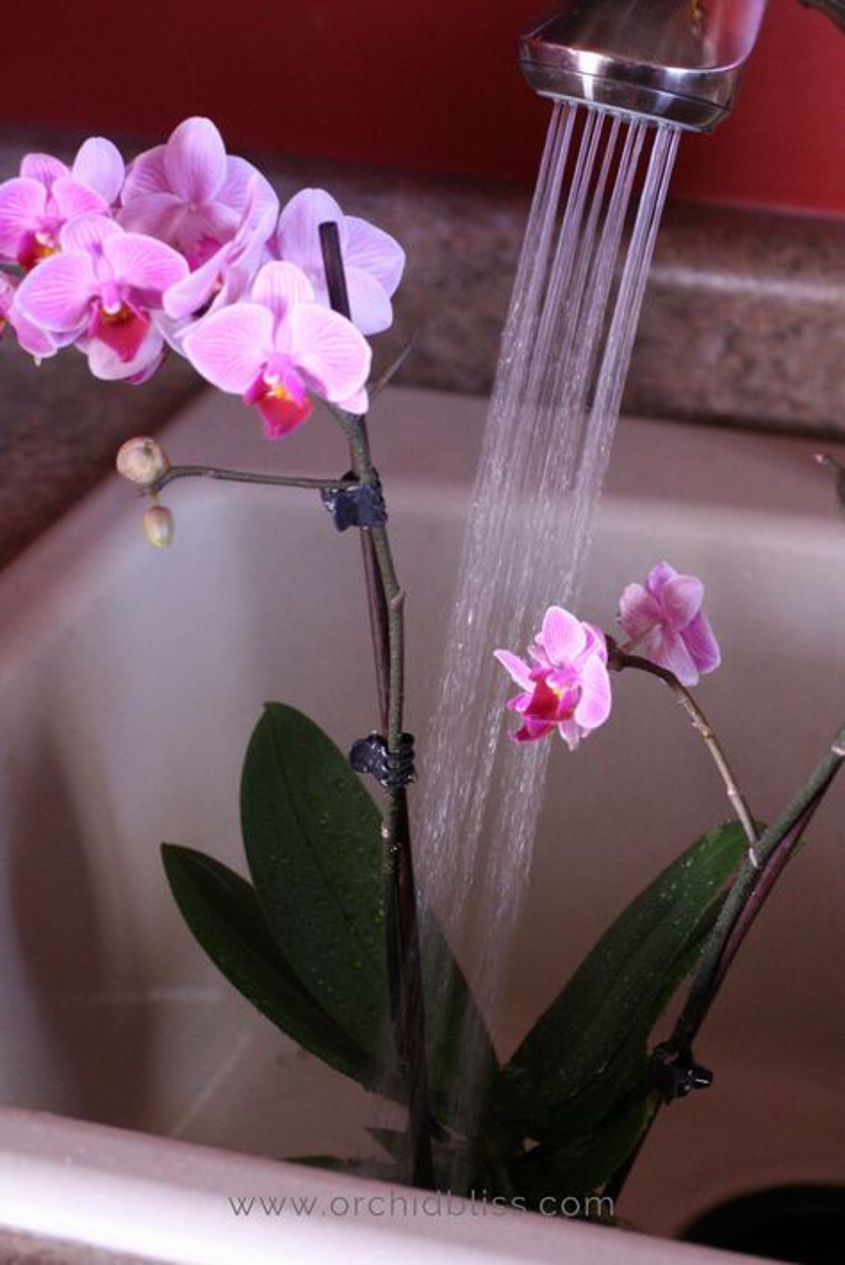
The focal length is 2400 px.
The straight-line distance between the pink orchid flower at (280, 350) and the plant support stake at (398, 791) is 16 centimeters.
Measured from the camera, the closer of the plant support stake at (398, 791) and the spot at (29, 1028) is the plant support stake at (398, 791).
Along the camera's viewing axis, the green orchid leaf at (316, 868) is 87 centimeters out.
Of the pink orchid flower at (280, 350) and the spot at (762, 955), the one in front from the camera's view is the pink orchid flower at (280, 350).
